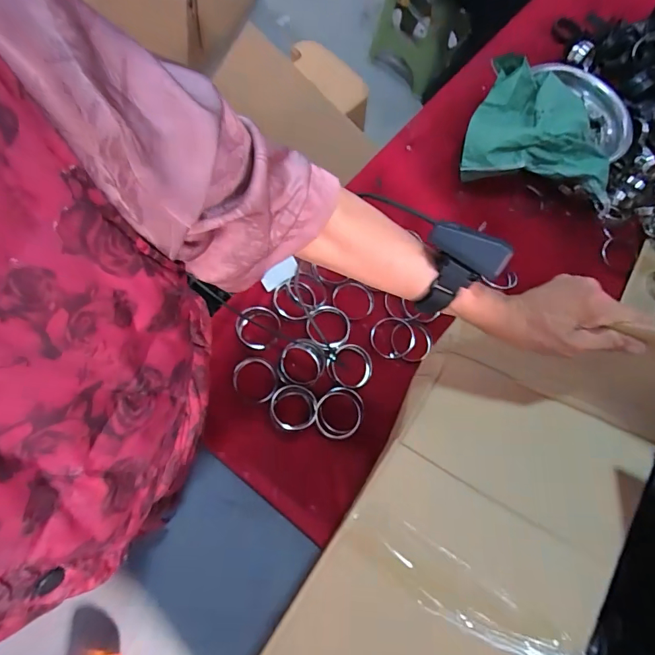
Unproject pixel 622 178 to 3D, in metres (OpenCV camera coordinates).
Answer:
(0.623, -0.315, 0.910)

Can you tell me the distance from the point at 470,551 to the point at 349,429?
28.2cm

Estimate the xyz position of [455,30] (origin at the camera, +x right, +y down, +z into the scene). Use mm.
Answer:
(502, -1163, 1684)

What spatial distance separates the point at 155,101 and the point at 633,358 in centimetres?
45.5

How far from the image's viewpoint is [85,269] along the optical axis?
0.606 feet

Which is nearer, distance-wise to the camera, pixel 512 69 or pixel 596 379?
pixel 596 379

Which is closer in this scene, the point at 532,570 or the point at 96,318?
the point at 96,318

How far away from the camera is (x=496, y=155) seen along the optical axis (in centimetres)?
79.2

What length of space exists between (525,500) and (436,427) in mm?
112

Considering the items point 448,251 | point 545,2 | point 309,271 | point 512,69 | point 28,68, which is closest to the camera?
point 28,68

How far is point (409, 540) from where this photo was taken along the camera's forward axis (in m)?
0.435

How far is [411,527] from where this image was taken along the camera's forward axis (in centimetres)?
44.2

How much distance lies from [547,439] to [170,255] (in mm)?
421

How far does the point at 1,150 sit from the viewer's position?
15.2 centimetres

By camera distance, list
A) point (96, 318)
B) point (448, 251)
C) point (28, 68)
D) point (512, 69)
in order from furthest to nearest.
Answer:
1. point (512, 69)
2. point (448, 251)
3. point (96, 318)
4. point (28, 68)

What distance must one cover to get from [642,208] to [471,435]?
71.5cm

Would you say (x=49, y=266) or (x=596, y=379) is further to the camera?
(x=596, y=379)

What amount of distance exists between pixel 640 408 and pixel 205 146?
46.9 centimetres

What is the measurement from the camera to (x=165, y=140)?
8.24 inches

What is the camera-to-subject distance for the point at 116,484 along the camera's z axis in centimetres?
26.2

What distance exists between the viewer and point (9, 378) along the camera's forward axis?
178mm

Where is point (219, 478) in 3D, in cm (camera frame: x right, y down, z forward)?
(-16.3, 22.8, 65.2)

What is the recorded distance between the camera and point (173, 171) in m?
0.212
